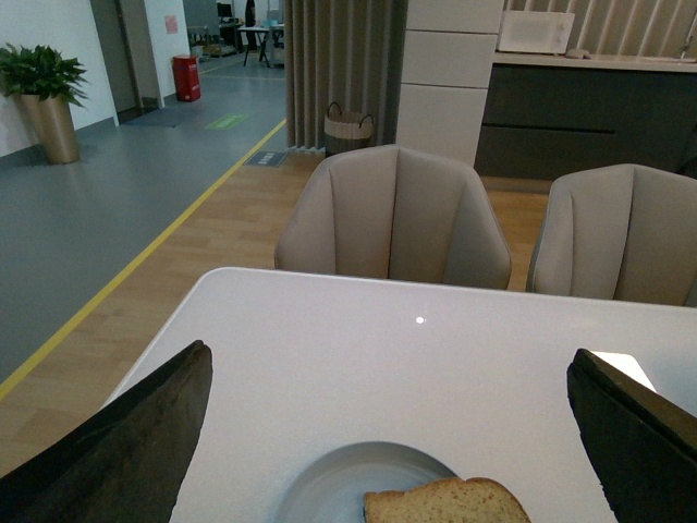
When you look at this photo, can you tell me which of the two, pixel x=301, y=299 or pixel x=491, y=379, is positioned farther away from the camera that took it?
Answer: pixel x=301, y=299
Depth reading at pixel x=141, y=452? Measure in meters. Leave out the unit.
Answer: 0.072
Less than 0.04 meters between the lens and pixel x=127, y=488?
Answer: No
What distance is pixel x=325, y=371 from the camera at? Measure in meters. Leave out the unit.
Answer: 0.611
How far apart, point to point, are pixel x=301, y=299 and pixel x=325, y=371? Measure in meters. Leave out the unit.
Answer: 0.188
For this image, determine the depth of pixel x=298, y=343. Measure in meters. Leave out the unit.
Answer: 0.662
